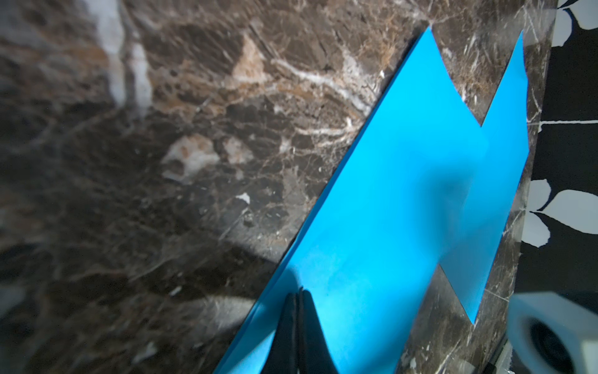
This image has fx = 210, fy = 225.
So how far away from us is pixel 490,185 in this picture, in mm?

258 mm

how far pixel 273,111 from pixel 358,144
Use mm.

51 mm

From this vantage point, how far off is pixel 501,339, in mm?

420 mm

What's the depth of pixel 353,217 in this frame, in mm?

113 mm

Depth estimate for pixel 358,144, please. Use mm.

110 mm

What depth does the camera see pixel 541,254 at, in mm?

457 mm

